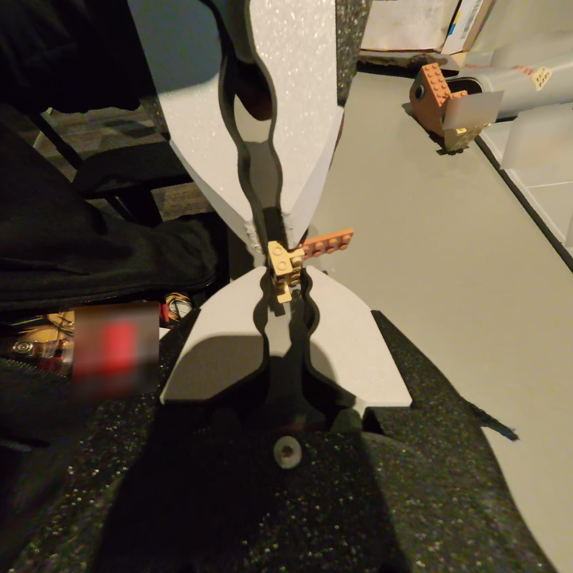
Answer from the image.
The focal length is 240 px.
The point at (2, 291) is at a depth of 15.9 cm.
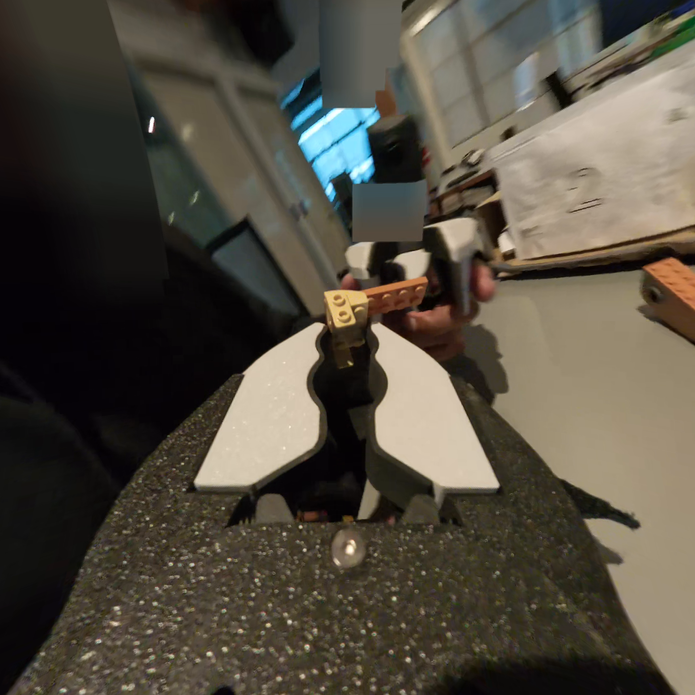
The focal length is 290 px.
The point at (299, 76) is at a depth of 362.5 cm.
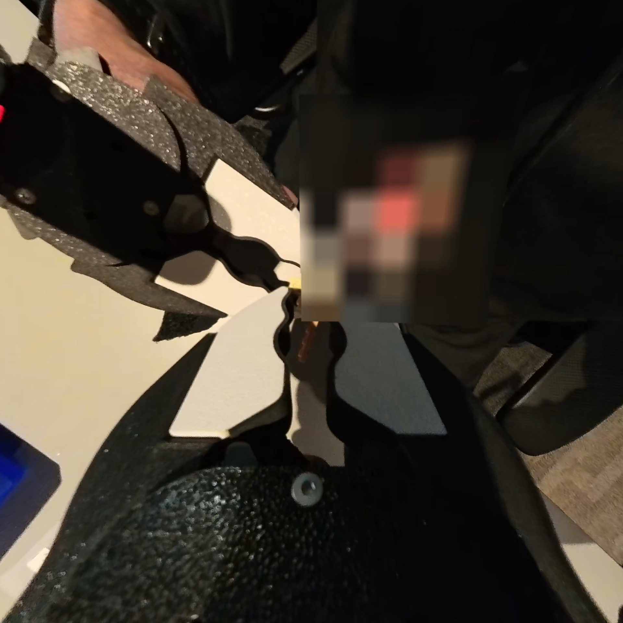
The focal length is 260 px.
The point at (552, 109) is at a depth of 14.4 cm.
